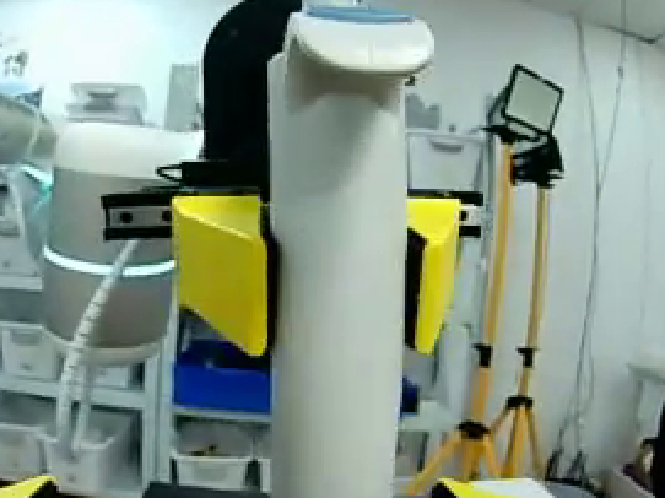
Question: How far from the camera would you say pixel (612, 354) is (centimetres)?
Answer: 252.1 cm

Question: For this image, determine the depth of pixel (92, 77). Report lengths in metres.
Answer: 2.321 m

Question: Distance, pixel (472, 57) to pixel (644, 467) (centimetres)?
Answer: 216.0 cm

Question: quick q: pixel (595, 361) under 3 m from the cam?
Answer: yes

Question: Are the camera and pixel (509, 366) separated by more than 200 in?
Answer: no

